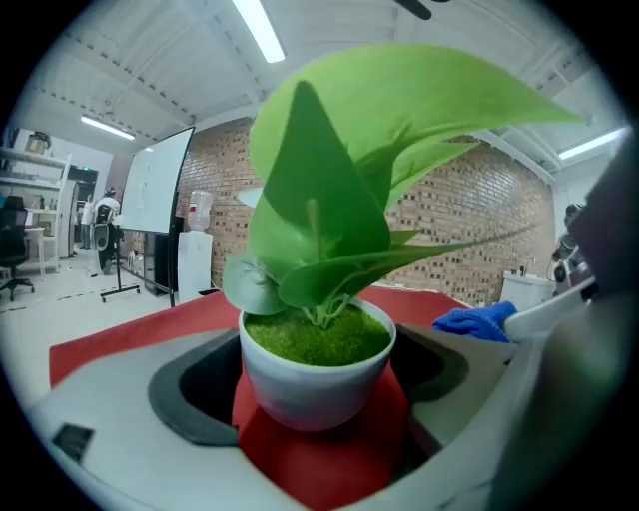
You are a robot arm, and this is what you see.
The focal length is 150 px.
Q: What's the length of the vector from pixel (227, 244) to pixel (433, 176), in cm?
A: 247 centimetres
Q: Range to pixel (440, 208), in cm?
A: 132 centimetres
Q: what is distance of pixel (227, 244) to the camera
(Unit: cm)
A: 164 centimetres
